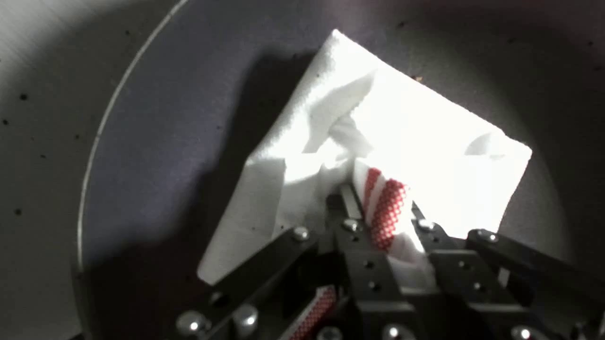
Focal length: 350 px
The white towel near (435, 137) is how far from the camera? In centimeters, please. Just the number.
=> 16.0
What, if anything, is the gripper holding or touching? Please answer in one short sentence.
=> The gripper is grasping a white cloth with red stripes.
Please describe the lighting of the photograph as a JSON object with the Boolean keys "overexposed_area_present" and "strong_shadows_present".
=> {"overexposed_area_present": true, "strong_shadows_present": true}
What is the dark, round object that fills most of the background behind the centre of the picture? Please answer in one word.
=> Pan
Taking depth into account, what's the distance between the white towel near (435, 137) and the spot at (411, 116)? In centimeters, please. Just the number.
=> 1.5
